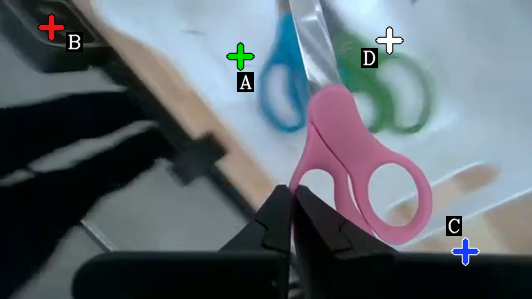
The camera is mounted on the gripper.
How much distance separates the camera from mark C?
~0.211 meters
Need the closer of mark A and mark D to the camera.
Mark D
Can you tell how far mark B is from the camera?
~0.188 meters
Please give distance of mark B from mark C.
~0.352 meters
